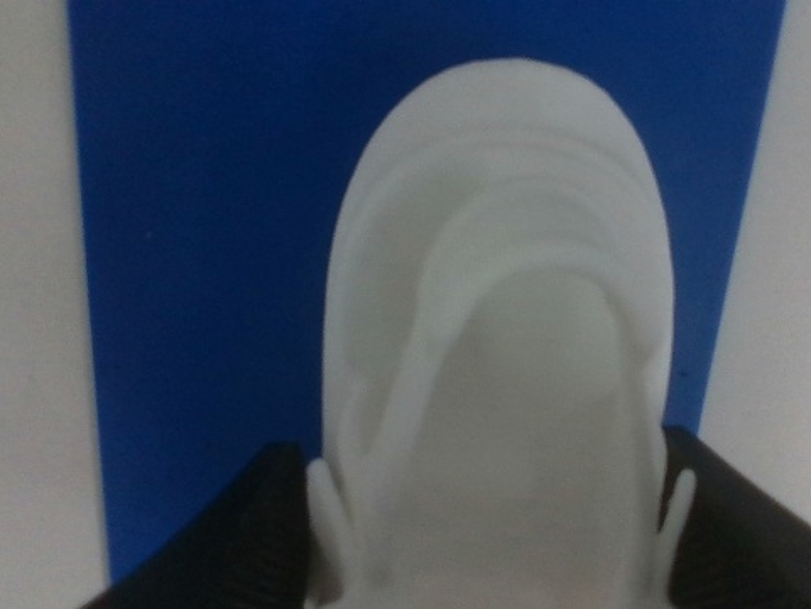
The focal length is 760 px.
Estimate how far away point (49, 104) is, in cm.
10.7
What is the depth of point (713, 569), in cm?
9.3
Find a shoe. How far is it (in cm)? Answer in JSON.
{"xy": [485, 479], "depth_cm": 12.3}
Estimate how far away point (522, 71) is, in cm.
11.1
